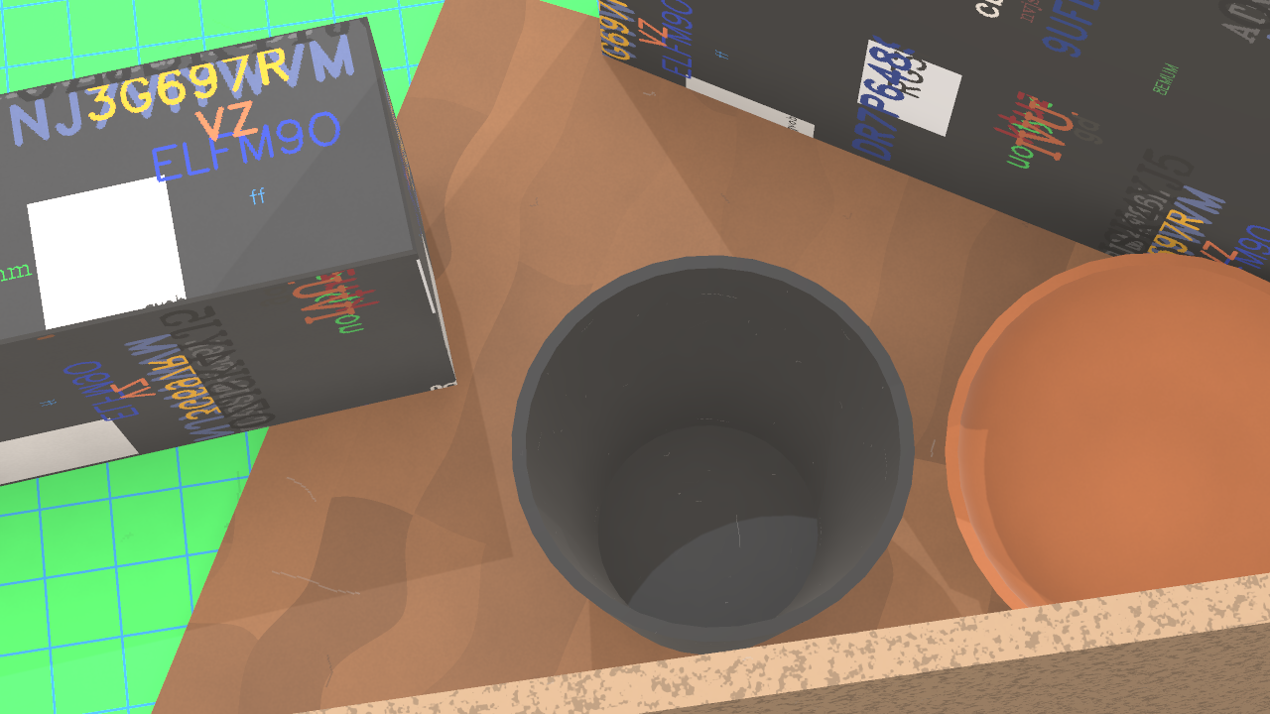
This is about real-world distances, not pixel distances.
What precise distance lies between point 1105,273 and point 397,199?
17.6 centimetres

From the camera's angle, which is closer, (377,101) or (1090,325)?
(377,101)

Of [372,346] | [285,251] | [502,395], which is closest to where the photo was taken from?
[285,251]

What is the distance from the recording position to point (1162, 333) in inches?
21.44

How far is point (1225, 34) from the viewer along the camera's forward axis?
445 millimetres

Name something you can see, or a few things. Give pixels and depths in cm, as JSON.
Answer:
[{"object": "bowl", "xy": [1117, 432], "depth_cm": 54.3}]

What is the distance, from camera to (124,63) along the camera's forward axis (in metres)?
0.586

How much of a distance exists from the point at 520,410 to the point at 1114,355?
164mm

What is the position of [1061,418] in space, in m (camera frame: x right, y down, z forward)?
(0.105, 0.015, 0.544)

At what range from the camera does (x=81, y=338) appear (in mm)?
470

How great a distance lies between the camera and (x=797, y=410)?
52.0cm

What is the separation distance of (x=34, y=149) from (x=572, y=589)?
16.5 cm

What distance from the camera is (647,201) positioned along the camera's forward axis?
1.867 feet

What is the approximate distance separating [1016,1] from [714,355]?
0.108 meters

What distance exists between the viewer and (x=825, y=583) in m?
0.488

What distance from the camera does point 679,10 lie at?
0.539 metres

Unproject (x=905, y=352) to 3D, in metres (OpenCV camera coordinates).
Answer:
(0.068, -0.001, 0.555)

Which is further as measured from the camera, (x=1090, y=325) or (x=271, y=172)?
(x=1090, y=325)
